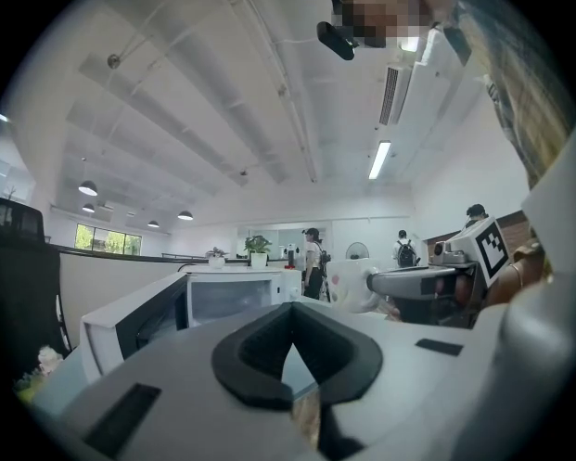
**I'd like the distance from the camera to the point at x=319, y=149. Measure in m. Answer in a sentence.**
The scene depth at the point at x=319, y=149 is 2.95 m.

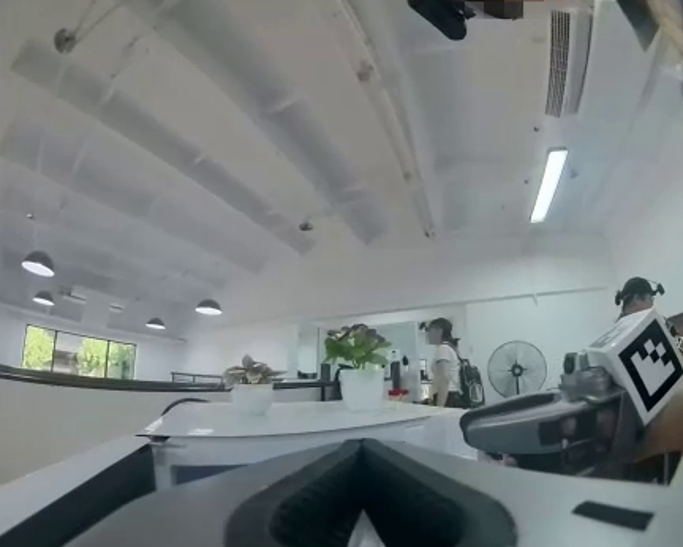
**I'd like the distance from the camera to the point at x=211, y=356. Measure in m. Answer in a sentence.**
The scene depth at the point at x=211, y=356 is 5.15 m.

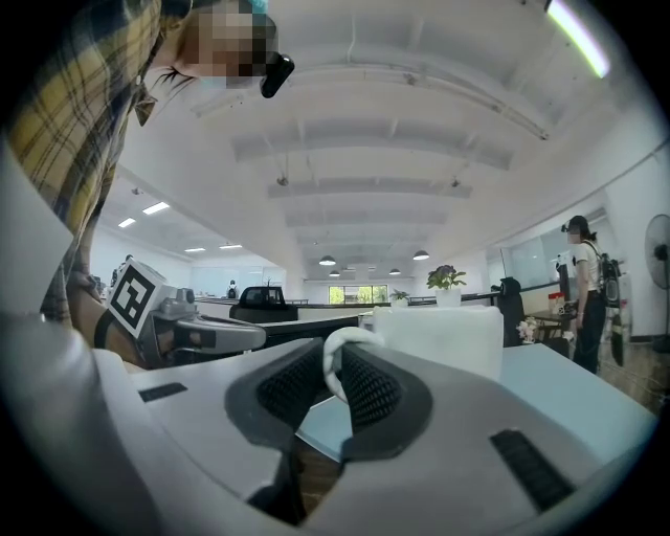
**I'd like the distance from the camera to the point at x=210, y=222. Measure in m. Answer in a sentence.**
The scene depth at the point at x=210, y=222 is 2.42 m.

